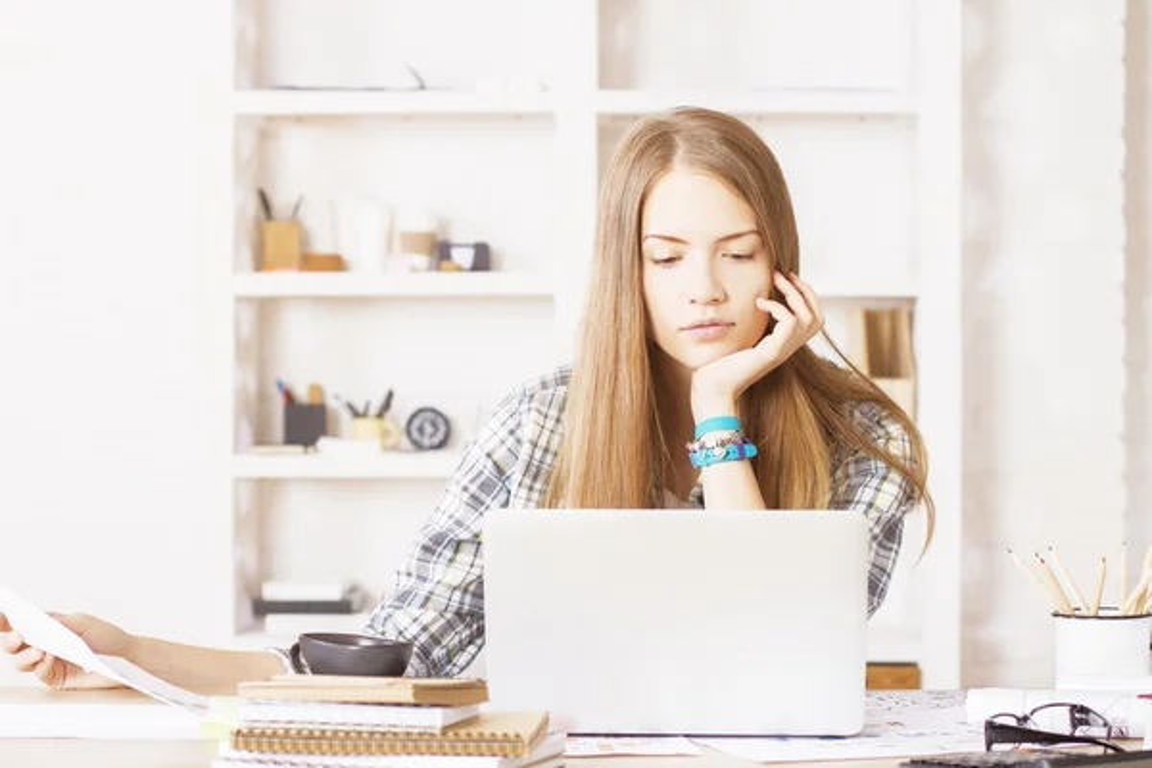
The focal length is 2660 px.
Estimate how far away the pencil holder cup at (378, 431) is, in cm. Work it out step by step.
Endpoints: (350, 429), (401, 436)
Actual size ≈ 8.0 cm
Size in the image = √((401 − 350)² + (436 − 429)²) = 51 px
Depth = focal length × actual size ÷ size in the image = 2660 × 8.0 ÷ 51 = 417.3 cm
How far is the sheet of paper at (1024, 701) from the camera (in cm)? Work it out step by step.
Endpoints: (965, 712), (1142, 713)
Actual size ≈ 14.4 cm
Size in the image = √((1142 − 965)² + (713 − 712)²) = 177 px
Depth = focal length × actual size ÷ size in the image = 2660 × 14.4 ÷ 177 = 216.4 cm
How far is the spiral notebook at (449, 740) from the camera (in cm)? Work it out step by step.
Endpoints: (230, 734), (546, 734)
Actual size ≈ 22.8 cm
Size in the image = 546 − 230 = 316 px
Depth = focal length × actual size ÷ size in the image = 2660 × 22.8 ÷ 316 = 191.9 cm
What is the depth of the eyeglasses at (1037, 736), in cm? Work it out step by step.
Endpoints: (983, 726), (1112, 727)
Actual size ≈ 10.3 cm
Size in the image = √((1112 − 983)² + (727 − 726)²) = 129 px
Depth = focal length × actual size ÷ size in the image = 2660 × 10.3 ÷ 129 = 212.4 cm
